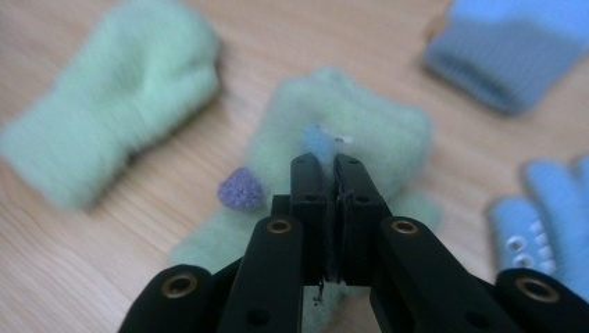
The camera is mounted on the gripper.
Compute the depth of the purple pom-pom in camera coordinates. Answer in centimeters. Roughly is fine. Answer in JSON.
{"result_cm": 11}
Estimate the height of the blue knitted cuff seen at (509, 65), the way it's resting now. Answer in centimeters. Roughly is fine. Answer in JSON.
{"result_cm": 2}
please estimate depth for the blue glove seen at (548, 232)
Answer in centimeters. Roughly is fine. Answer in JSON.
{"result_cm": 12}
